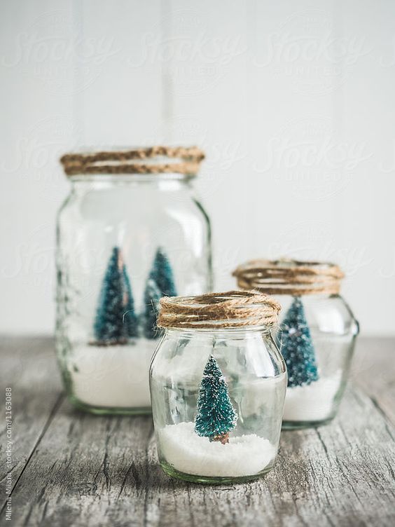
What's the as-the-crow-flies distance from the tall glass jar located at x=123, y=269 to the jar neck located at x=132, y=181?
around 2 in

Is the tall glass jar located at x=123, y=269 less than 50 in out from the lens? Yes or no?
yes

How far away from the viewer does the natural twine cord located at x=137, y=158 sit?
around 27 in

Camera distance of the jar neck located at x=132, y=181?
around 28 in

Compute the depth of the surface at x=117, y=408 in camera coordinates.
around 28 in

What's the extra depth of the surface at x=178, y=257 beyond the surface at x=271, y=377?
around 5 in

